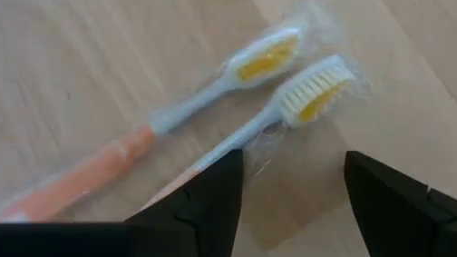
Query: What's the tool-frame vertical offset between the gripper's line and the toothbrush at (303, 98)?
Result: Up 25 mm.
